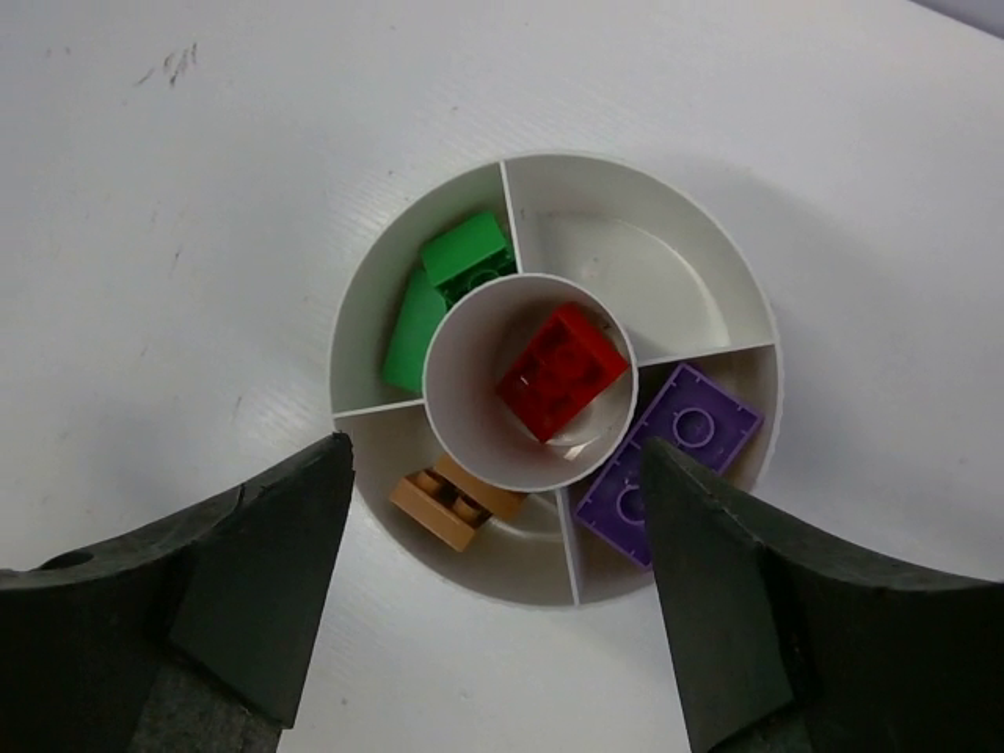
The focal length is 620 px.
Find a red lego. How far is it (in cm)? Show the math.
Position in the image: (562, 372)
Edge pixels: (528, 342), (588, 404)
Apparent size = √((588 − 528)² + (404 − 342)²) = 86 px
Real size ≈ 2.8 cm
Distance = focal length × real size / apparent size = 620 × 2.8 / 86 = 20.2 cm
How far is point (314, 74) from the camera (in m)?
0.314
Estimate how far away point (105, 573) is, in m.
0.070
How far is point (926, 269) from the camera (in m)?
0.262
